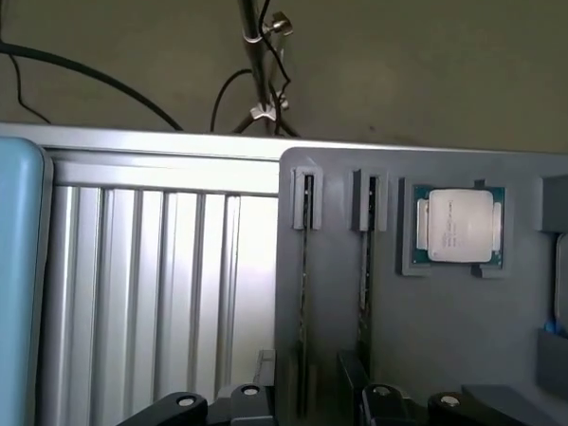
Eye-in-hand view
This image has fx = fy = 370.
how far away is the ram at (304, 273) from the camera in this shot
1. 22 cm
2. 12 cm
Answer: 1. 22 cm
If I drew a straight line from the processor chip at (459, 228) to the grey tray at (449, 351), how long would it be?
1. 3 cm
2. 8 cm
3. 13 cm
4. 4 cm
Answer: 2. 8 cm
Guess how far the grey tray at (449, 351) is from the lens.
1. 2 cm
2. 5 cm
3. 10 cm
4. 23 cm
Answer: 4. 23 cm
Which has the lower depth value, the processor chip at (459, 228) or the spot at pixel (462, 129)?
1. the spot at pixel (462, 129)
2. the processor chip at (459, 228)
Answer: 2. the processor chip at (459, 228)
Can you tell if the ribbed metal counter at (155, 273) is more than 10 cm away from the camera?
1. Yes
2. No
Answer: 1. Yes
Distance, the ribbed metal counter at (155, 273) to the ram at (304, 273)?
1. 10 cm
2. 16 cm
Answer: 1. 10 cm
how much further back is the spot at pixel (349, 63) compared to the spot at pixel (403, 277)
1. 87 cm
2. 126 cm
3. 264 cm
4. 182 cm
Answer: 1. 87 cm
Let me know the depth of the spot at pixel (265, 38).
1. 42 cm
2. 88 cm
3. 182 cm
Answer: 1. 42 cm
